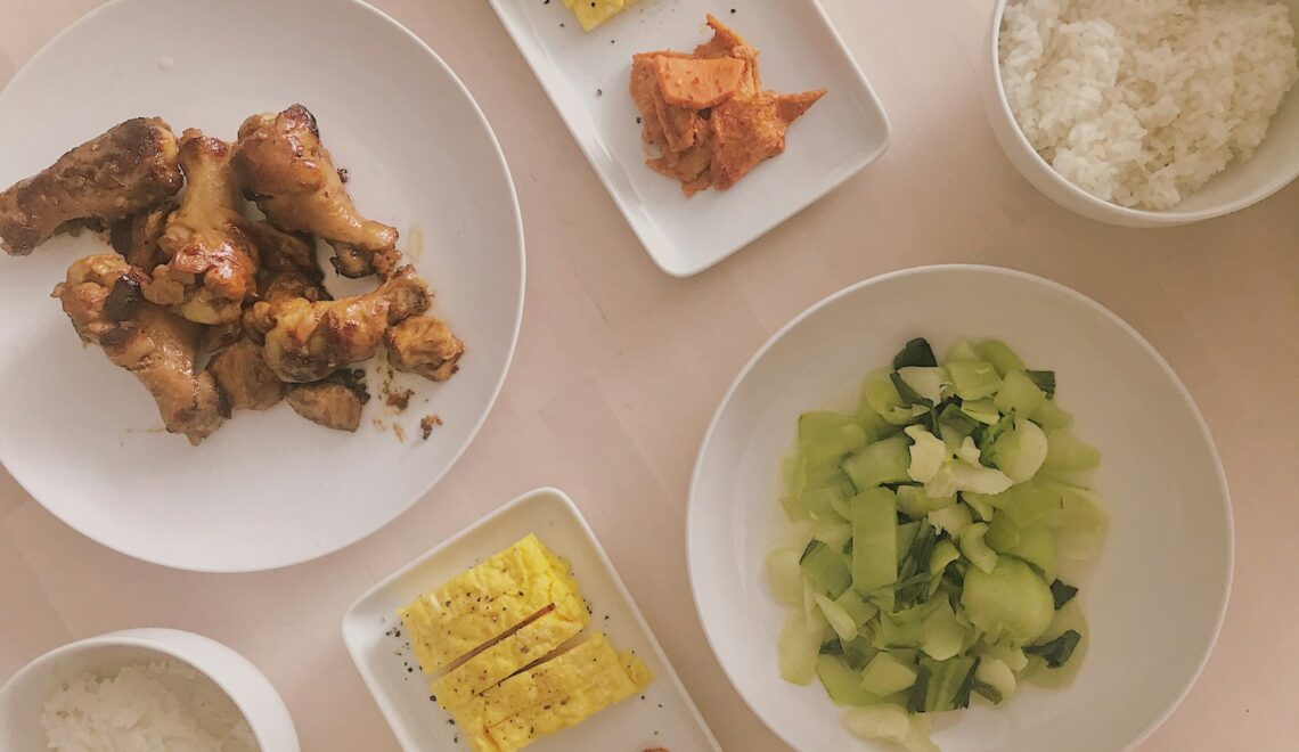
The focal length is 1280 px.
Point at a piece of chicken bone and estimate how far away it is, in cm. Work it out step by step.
Location: (206, 240)
Endpoints: (206, 137), (206, 324)
Size in pixels = 324 - 137 = 187 px
Actual size ≈ 8.7 cm
Depth = focal length × actual size / size in pixels = 1280 × 8.7 / 187 = 59.6 cm
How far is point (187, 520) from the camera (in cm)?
61.8
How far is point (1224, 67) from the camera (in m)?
0.565
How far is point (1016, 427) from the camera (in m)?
0.586
